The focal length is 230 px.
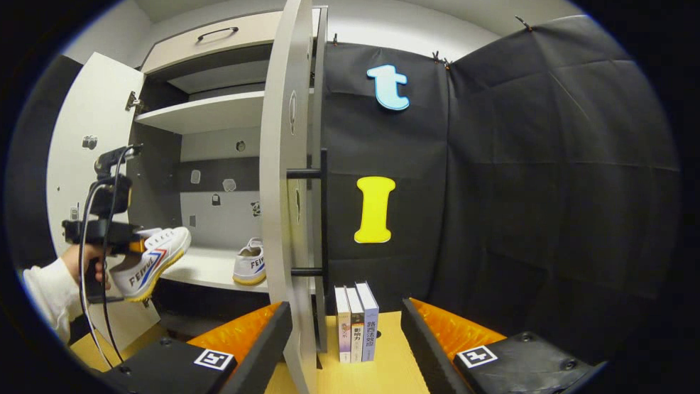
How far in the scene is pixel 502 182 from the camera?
732 millimetres

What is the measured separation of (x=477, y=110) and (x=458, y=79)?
276 millimetres

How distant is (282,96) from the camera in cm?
15.5

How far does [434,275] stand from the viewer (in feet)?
3.553

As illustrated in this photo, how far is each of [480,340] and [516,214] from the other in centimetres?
79.6

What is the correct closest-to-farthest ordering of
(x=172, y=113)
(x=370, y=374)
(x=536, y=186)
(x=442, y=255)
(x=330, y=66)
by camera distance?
(x=172, y=113) < (x=370, y=374) < (x=536, y=186) < (x=330, y=66) < (x=442, y=255)

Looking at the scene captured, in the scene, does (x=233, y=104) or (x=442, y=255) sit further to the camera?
(x=442, y=255)

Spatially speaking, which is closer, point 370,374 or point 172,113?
point 172,113

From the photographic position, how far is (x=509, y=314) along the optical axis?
23.43 inches

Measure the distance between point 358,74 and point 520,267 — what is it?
3.777 ft

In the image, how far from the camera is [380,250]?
40.38 inches

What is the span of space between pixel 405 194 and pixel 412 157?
7.63 inches

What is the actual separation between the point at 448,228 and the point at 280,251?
1.022 metres

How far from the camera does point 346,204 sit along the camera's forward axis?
38.35 inches

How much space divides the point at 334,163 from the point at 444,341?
0.904m

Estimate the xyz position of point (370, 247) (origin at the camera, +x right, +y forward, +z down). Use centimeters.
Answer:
(9.7, 101.5, 26.1)

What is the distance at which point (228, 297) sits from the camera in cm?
64.5

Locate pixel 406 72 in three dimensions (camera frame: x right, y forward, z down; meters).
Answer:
(0.295, 0.991, -0.729)

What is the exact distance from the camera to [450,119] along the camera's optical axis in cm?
103.1

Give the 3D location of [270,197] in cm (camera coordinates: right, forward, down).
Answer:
(-5.8, 15.9, 0.0)

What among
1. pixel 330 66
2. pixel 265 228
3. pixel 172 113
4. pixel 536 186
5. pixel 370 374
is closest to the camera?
pixel 265 228

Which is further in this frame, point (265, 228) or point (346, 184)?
point (346, 184)

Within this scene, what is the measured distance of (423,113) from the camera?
3.307 ft
